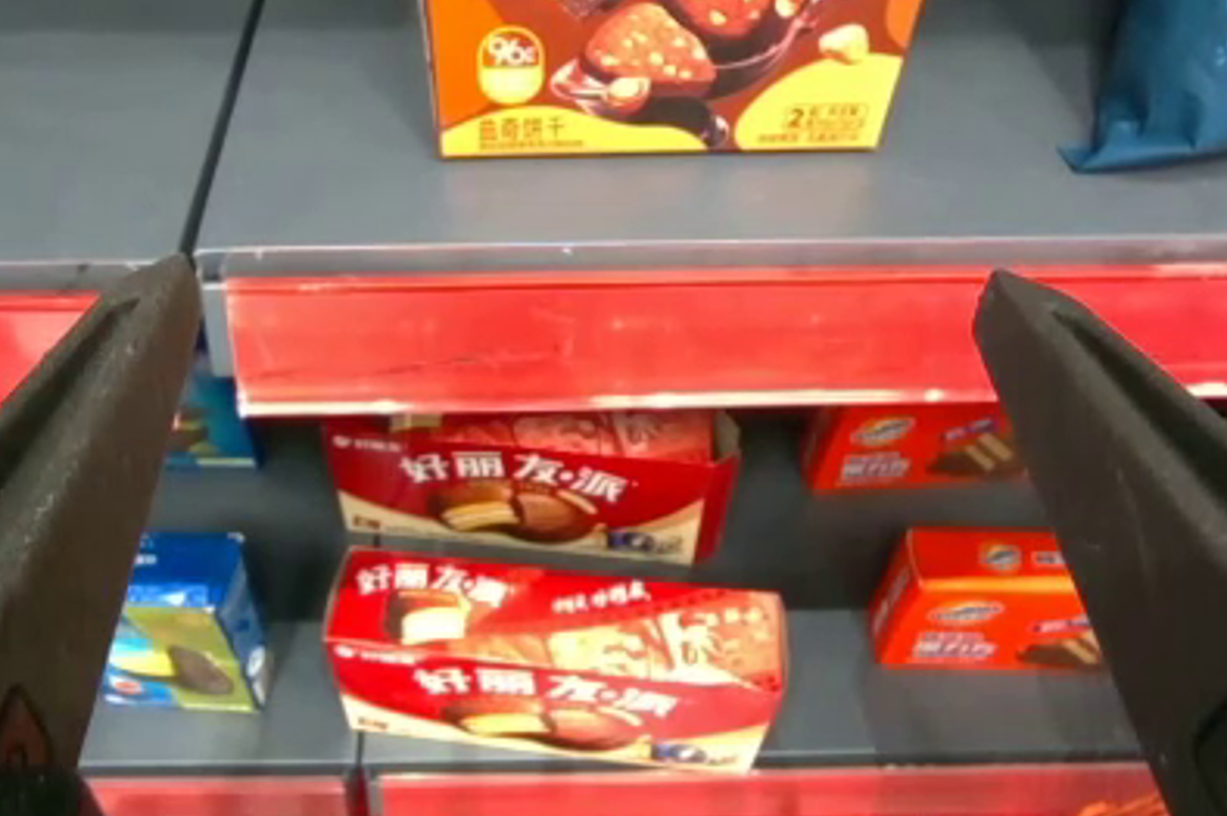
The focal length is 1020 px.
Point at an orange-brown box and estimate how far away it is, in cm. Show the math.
Pixel: (502, 655)
Edges: (325, 636), (783, 687)
Apparent size = sqrt((783 - 325)^2 + (687 - 636)^2) = 461 px
Physical size ≈ 23.3 cm
Depth = focal length * physical size / apparent size = 1020 * 23.3 / 461 = 51.6 cm
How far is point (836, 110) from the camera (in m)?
0.30
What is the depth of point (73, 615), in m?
0.09
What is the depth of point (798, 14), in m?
0.28
